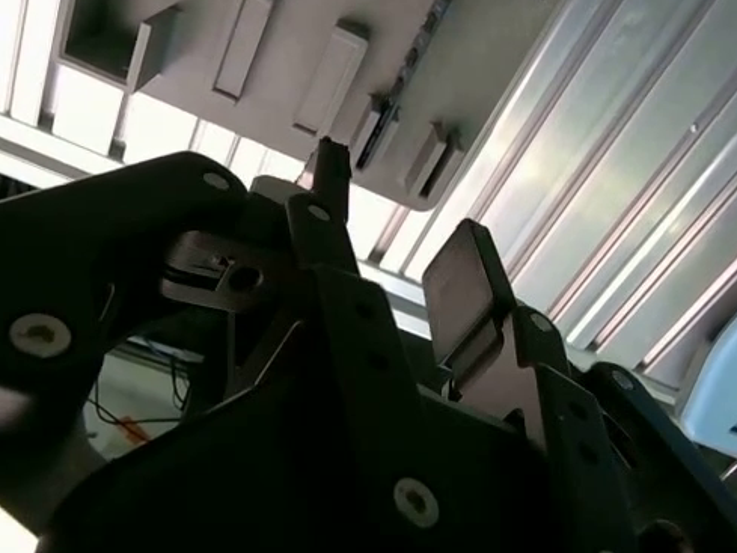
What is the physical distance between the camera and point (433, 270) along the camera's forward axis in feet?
0.537

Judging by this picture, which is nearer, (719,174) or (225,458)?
(225,458)

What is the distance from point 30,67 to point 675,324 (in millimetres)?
407

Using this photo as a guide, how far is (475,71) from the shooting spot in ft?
0.959

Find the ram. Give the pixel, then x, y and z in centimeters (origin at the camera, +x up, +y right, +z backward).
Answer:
(419,32), at (11.6, 2.4, -28.1)

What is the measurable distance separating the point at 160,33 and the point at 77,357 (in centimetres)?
23.8

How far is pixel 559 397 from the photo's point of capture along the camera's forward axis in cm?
9.9

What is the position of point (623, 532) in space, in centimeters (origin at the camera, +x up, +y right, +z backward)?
(-3.3, 3.3, -7.8)

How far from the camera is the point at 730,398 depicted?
1.217ft

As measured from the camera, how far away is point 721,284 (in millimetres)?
368

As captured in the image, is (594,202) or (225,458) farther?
(594,202)

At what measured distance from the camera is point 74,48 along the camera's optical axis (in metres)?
0.259

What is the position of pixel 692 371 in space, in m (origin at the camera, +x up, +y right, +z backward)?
(-0.060, 0.204, -0.381)

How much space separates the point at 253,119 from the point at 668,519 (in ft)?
0.859

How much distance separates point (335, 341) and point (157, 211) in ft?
0.121

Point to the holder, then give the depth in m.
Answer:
(244, 38), 0.276 m

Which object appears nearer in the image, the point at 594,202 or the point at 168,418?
the point at 594,202

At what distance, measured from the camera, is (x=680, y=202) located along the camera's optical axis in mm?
338

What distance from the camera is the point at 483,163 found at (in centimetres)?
32.7
